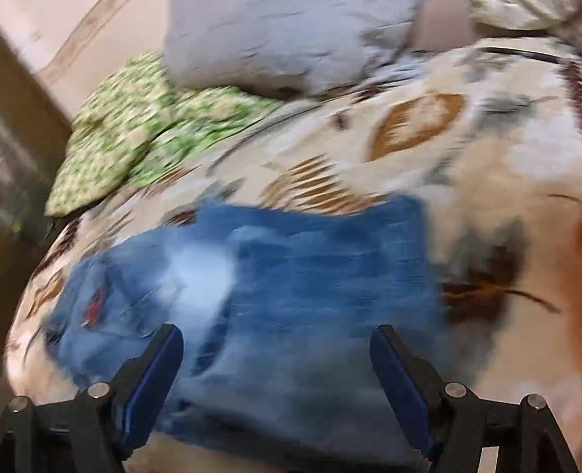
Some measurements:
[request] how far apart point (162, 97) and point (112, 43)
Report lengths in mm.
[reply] ~619 mm.
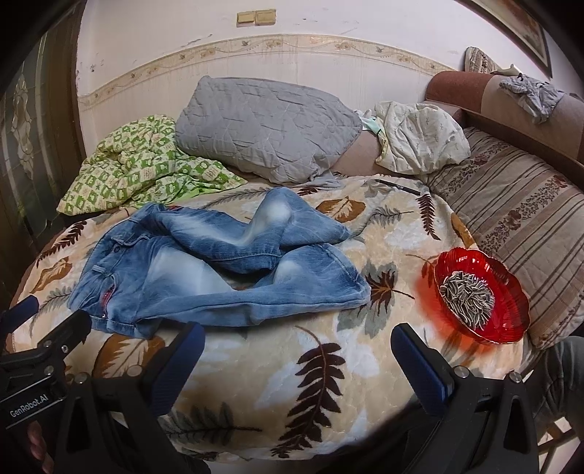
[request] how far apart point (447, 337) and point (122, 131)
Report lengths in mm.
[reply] ~1093 mm.
